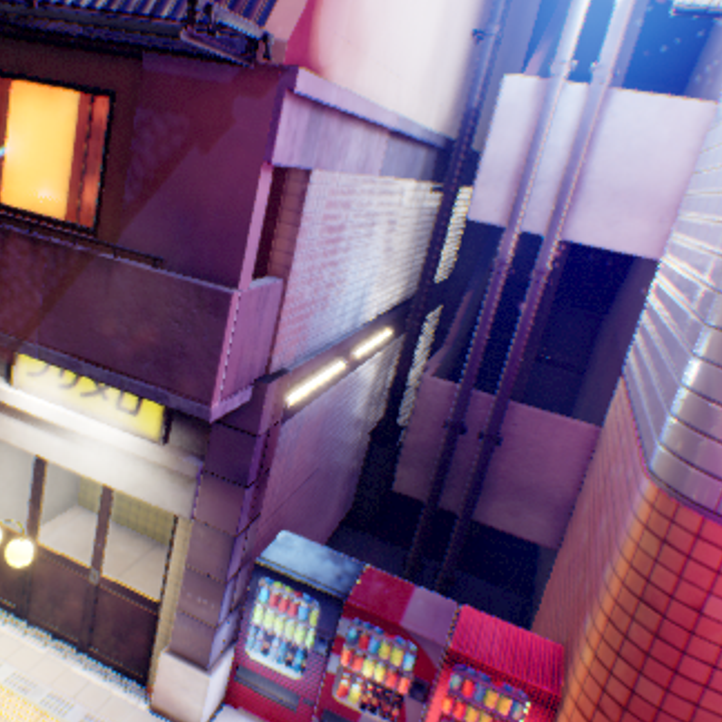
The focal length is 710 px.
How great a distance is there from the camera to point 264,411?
7.20m

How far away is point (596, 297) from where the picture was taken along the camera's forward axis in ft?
54.3

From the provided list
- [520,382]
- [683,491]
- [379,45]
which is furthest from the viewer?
[520,382]

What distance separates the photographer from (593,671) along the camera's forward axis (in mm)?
7167

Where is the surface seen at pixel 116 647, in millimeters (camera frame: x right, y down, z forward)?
(-3084, 3571, 8583)

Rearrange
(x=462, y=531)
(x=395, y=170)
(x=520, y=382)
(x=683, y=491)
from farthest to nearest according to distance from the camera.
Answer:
(x=520, y=382) > (x=462, y=531) > (x=395, y=170) > (x=683, y=491)

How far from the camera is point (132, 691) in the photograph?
8.45m

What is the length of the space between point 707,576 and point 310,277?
4438 mm

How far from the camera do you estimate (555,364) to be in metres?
18.1

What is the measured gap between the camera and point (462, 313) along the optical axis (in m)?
14.8

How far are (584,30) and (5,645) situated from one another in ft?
61.1

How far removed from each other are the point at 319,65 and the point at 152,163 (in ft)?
5.58

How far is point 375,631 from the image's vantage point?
26.8 feet

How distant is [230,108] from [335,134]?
1.54 metres

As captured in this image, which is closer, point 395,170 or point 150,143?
point 150,143

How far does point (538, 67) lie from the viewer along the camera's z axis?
13.7m

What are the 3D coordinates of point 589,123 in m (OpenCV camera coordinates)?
(2.91, -3.17, 10.09)

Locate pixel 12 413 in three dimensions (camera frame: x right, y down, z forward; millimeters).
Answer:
(-4239, 631, 8040)

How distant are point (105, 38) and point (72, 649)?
7.32 meters

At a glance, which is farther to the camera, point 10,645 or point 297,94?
point 10,645

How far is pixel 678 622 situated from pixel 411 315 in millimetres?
7605

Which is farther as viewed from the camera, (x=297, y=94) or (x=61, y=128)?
(x=61, y=128)

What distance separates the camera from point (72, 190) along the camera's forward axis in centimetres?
812
